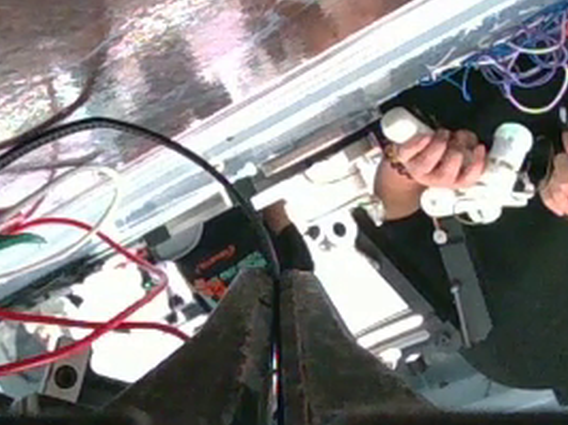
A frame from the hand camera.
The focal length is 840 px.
Based on this photo, what's the distance between pixel (54, 423) and pixel (101, 11) (inches)? Reply in plain English.

The estimated distance from pixel (101, 11) to pixel (54, 423) is 2.6 in.

Based on this photo, what's the distance between pixel (261, 302) and pixel (336, 396) (inches)? Reply in plain English.

The estimated distance from pixel (336, 396) to pixel (261, 302) is 1.5 in.

Based on this photo, what's the distance between pixel (502, 67) and pixel (289, 304) (inches)? Reply in plain English.

The estimated distance from pixel (289, 304) to pixel (502, 67) is 22.8 in.

Say the depth of pixel (43, 67). In inches, please. Reply in plain English.

The camera is separated from pixel (43, 67) by 4.1 in.

Which of pixel (54, 423) or pixel (101, 11) is the shorter distance from the camera? Reply in plain English.

Weighing pixel (54, 423) against pixel (101, 11) for camera distance, the nearer is pixel (54, 423).

Which is closer to the camera if you compare pixel (502, 67) and pixel (289, 304)? Reply in plain English.

Depth-wise, of pixel (502, 67) and pixel (289, 304), the nearer is pixel (289, 304).

Which is nearer to the camera, would you say: pixel (336, 396) or pixel (261, 302)? Reply in plain English.

From the camera's viewpoint, the closer of pixel (336, 396) and pixel (261, 302) is pixel (336, 396).

